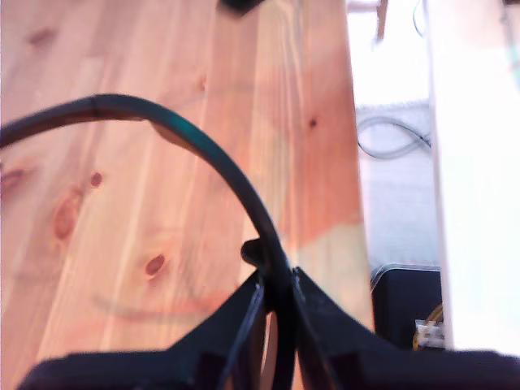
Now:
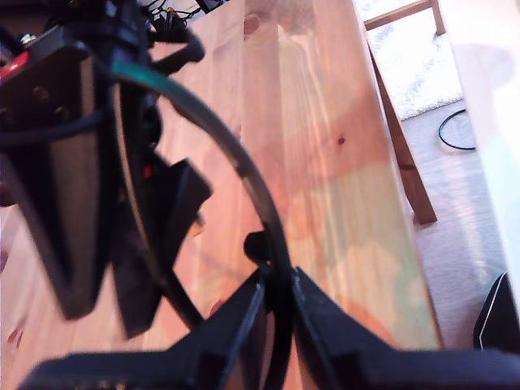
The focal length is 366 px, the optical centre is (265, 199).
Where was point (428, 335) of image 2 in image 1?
[366, 319]
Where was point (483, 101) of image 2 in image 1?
[449, 123]
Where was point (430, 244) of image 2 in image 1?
hidden
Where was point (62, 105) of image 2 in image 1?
moved
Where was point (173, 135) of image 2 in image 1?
[121, 63]
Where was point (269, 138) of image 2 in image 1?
[237, 99]
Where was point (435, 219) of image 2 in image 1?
hidden
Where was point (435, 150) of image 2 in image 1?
hidden
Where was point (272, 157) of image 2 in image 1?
[238, 120]
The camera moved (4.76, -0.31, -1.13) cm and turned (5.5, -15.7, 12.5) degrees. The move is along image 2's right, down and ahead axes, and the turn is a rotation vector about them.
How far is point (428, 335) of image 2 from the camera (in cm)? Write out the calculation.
Match in image 1: (366, 319)
Lens distortion: small
Without the rotation = (366, 319) rotated by (-5.5, 15.7, -12.5) degrees = (526, 338)
Shift in x = 526 - 428 = 98 px
Pixels from centre = 526 - 265 = 261 px
Depth = (focal length · move right - pixels from centre · move ahead) / shift = (366 · 4.76 - 261 · (-1.13)) / 98 = (1742.16 - (-294.93)) / 98 = 2037.09 / 98 = 20.8 cm
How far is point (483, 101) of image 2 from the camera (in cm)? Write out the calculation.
Match in image 1: (449, 123)
Lens distortion: small
Without the rotation = (449, 123) rotated by (-5.5, 15.7, -12.5) degrees = (569, 91)
Shift in x = 569 - 483 = 86 px
Pixels from centre = 569 - 265 = 304 px
Depth = (focal length · move right - pixels from centre · move ahead) / shift = (366 · 4.76 - 304 · (-1.13)) / 86 = (1742.16 - (-343.52)) / 86 = 2085.68 / 86 = 24.3 cm
